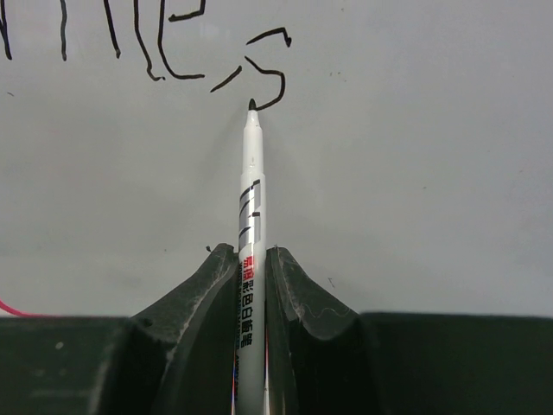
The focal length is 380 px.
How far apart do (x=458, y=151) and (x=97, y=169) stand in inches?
6.87

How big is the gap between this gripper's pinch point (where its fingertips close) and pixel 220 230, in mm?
63

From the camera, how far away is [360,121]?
16.7cm

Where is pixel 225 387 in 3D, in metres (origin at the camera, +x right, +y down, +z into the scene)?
(-0.013, 0.046, 0.096)

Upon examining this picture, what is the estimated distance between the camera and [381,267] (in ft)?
0.723

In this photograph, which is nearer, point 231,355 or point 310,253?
point 231,355

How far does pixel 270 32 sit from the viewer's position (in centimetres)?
14.5

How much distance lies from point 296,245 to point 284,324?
0.462ft

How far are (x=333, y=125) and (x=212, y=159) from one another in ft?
0.195

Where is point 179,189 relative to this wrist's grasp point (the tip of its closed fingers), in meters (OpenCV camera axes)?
(-0.040, -0.027, 0.043)

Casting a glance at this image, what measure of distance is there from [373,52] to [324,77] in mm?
21

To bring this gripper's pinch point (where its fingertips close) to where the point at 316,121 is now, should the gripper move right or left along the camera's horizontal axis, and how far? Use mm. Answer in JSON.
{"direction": "right", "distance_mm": 28}

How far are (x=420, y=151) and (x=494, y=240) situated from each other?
0.241 feet

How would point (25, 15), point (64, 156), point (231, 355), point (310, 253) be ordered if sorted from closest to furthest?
point (231, 355) → point (25, 15) → point (64, 156) → point (310, 253)

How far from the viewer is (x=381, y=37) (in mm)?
146

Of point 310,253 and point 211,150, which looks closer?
point 211,150

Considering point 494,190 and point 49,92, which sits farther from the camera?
point 494,190

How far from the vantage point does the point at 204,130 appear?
17.2cm

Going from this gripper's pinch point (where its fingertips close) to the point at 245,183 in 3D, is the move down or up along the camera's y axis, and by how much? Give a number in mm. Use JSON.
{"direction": "up", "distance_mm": 27}

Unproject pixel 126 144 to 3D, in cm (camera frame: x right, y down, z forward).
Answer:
(-7.2, -3.0, 17.7)

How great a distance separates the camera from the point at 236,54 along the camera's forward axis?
15.1cm

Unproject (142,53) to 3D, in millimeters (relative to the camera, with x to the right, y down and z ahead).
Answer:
(-56, -64, 151)

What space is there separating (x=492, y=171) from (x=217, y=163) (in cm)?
13.0

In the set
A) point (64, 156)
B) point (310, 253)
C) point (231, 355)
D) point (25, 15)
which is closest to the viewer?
point (231, 355)

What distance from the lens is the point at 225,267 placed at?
0.112 meters

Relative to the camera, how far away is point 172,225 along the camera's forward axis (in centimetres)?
20.7

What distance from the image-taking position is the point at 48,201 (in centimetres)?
19.9
